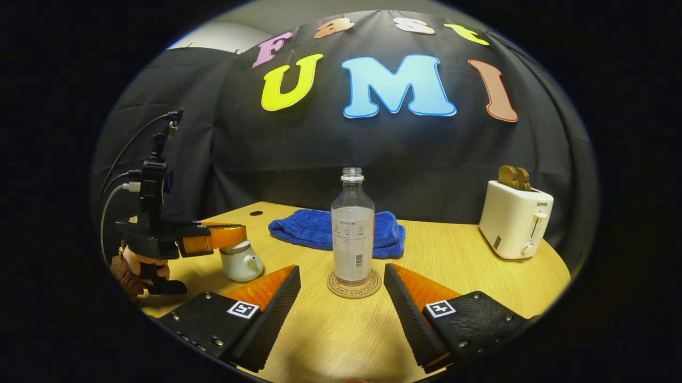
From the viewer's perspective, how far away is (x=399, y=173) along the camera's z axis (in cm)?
47.3

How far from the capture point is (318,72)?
467 mm

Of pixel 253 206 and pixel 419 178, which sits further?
pixel 253 206

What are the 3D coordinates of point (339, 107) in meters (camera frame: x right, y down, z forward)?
(-0.015, -0.326, 0.478)

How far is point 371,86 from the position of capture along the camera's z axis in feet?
1.371

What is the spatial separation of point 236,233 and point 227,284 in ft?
0.379

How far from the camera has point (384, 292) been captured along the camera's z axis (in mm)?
208

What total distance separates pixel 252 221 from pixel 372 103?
0.584m

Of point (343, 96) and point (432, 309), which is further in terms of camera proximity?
point (343, 96)

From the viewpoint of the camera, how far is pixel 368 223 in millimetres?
199

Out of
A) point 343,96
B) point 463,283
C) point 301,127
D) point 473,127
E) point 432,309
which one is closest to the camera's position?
point 432,309

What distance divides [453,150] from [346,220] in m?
0.399

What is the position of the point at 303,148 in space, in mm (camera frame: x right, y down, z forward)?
(-143, -194, 575)

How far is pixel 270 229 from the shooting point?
1.325 feet

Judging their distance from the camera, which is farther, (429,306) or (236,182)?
(236,182)

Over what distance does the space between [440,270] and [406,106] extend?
18.60 inches

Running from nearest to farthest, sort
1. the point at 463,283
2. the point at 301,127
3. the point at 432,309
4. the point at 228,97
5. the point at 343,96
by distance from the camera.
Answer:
the point at 432,309 → the point at 463,283 → the point at 343,96 → the point at 301,127 → the point at 228,97

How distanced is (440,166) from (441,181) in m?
0.049

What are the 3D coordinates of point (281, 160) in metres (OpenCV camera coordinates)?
(-0.247, -0.160, 0.630)

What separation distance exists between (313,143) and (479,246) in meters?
0.604

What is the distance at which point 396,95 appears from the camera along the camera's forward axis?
1.312 feet

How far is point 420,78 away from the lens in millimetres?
351

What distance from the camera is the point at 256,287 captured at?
92 millimetres
